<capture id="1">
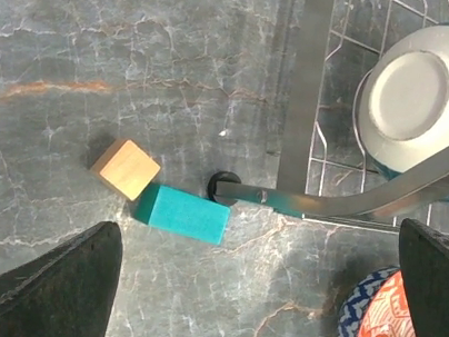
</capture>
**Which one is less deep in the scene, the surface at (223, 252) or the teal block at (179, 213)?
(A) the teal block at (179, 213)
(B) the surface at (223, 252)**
A

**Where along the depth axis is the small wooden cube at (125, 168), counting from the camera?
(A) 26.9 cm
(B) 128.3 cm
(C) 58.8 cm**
A

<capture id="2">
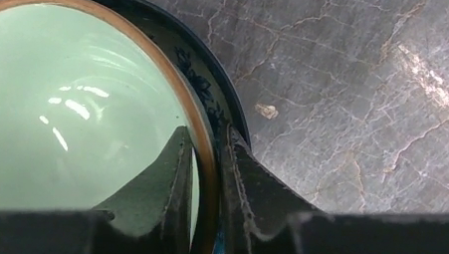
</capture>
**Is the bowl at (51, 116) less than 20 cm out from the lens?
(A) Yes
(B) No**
A

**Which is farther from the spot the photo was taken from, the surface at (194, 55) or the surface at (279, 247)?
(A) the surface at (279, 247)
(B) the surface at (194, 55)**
B

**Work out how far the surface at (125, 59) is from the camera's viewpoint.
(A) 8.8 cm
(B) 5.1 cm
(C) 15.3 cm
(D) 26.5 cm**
C

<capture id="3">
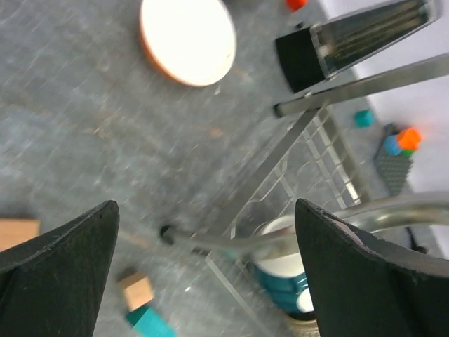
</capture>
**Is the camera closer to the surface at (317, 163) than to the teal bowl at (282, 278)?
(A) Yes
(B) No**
B

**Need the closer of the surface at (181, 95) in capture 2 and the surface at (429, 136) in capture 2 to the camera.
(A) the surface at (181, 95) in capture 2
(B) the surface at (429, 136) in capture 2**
A

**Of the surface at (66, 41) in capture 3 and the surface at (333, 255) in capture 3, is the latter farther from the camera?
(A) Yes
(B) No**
B

